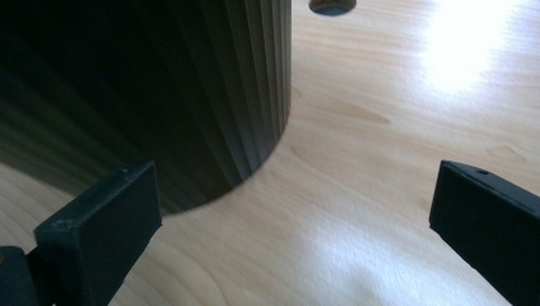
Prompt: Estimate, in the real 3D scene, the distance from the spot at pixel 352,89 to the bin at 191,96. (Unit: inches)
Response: 6.4 inches

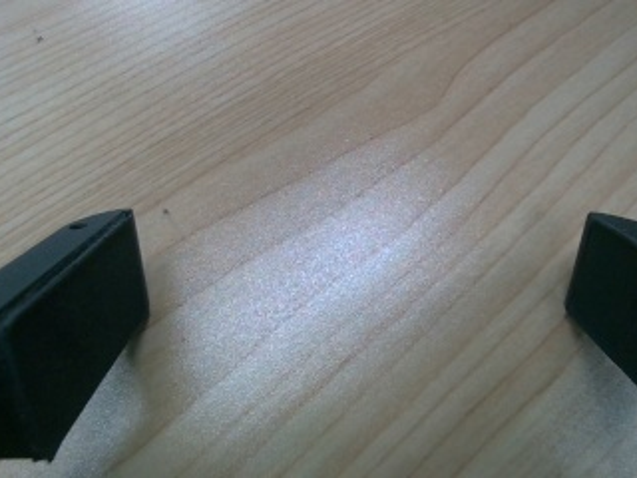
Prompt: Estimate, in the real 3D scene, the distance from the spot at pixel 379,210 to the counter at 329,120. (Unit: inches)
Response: 1.1 inches

